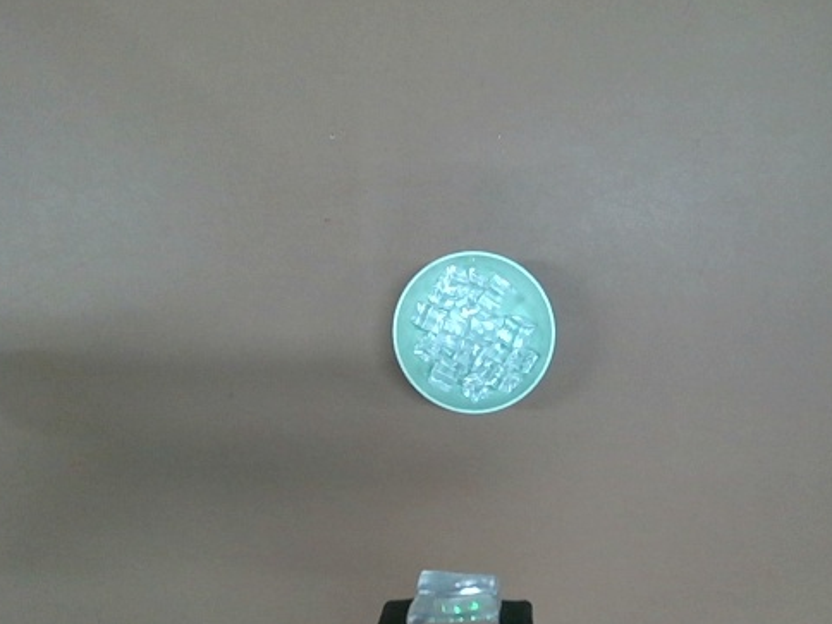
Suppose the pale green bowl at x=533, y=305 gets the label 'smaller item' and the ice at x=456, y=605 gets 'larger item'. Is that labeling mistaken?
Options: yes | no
yes
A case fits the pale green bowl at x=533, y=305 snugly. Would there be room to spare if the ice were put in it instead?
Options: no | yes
yes
